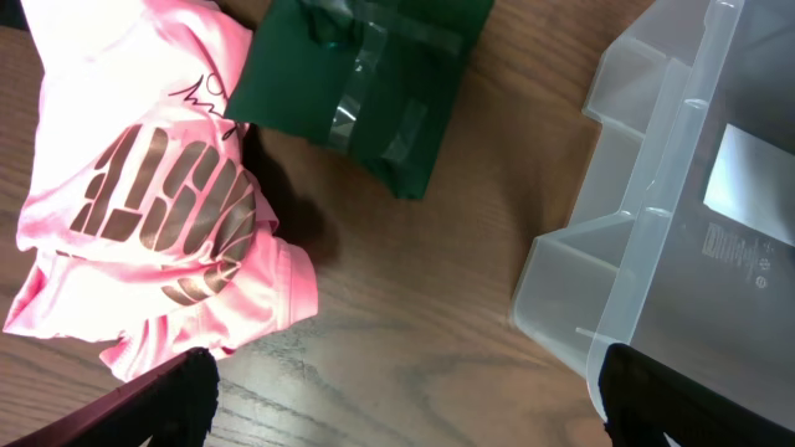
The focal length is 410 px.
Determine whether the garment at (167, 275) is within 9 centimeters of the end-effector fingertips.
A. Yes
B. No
B. No
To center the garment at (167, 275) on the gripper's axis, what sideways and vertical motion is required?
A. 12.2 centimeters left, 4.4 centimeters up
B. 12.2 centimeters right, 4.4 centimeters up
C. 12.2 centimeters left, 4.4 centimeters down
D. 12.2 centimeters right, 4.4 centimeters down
C. 12.2 centimeters left, 4.4 centimeters down
